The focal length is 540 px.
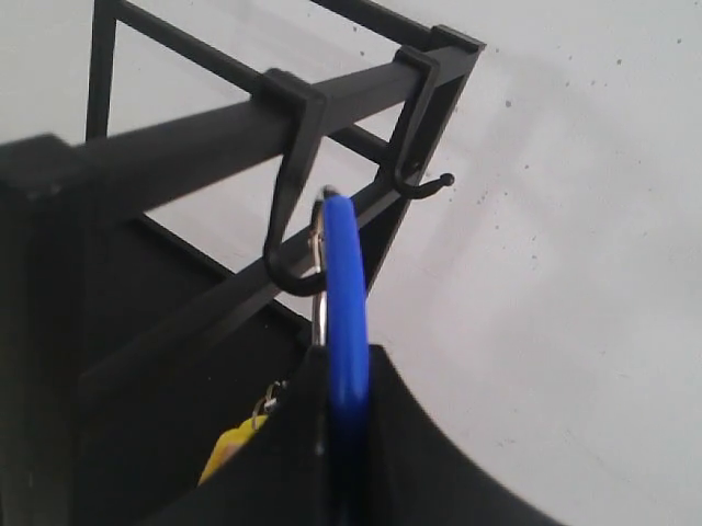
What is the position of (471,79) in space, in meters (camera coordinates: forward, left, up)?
(0.333, -0.075, 0.098)

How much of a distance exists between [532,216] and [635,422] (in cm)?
15.3

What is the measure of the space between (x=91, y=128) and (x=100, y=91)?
3.6 cm

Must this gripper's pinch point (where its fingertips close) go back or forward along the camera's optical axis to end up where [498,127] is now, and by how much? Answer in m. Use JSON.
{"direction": "forward", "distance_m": 0.216}

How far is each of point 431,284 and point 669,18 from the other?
0.215m

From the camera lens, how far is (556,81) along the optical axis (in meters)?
0.311

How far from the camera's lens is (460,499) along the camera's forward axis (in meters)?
0.064

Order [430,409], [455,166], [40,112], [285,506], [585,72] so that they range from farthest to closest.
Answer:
[40,112]
[430,409]
[455,166]
[585,72]
[285,506]

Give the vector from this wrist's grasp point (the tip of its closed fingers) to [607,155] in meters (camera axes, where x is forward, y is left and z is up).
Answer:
(0.192, -0.148, 0.080)

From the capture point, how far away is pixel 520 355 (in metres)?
0.383

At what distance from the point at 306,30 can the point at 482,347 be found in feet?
0.842

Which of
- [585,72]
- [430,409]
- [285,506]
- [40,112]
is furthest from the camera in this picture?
[40,112]

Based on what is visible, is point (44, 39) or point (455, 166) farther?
point (44, 39)

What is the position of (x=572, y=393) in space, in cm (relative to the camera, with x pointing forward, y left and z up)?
(37.4, -15.3, -10.6)

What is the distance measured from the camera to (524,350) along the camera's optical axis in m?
0.379

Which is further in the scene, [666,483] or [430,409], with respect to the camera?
[430,409]

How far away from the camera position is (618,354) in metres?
0.349

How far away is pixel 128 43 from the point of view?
0.443 m

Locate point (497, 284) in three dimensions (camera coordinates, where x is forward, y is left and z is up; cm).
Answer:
(37.3, -10.2, -3.1)

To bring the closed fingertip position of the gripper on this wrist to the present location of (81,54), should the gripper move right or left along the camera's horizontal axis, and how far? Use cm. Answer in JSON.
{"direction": "left", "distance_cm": 23.2}

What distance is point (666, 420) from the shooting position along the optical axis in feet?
1.141

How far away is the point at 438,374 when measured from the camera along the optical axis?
0.422 meters

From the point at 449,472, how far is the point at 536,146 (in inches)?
11.45

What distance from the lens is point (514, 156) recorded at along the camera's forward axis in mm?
337

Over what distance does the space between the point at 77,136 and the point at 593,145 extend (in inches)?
17.49

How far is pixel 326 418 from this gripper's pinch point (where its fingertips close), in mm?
35
